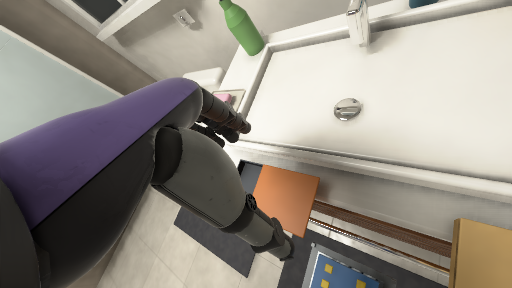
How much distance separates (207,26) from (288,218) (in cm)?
119.5

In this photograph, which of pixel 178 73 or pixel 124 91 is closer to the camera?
pixel 178 73

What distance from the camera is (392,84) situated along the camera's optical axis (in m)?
0.39

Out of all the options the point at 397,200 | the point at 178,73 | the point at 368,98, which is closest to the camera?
the point at 397,200

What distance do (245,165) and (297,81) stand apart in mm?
274

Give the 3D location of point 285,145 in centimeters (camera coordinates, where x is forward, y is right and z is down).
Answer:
(47.2, 7.2, 0.4)

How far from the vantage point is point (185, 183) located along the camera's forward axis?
0.407 feet

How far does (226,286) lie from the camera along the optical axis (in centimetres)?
127.7

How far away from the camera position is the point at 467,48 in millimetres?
348

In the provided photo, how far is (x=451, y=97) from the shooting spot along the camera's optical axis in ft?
1.08

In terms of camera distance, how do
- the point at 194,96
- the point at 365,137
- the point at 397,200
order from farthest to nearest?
the point at 365,137, the point at 397,200, the point at 194,96

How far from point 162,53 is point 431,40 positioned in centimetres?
175.9

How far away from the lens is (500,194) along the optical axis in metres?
0.25

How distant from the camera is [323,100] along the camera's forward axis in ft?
1.53

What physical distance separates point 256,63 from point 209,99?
555 mm

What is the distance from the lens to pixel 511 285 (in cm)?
21.7

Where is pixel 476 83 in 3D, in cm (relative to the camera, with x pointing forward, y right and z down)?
(32.0, 36.5, -10.0)

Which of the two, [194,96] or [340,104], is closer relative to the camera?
[194,96]

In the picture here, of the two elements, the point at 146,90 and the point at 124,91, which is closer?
the point at 146,90

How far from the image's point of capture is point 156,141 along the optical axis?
0.12 metres

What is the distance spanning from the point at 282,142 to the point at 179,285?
160.8 cm

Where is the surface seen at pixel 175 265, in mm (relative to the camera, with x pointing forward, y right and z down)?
(1574, -656, 989)

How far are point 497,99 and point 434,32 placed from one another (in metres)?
0.18
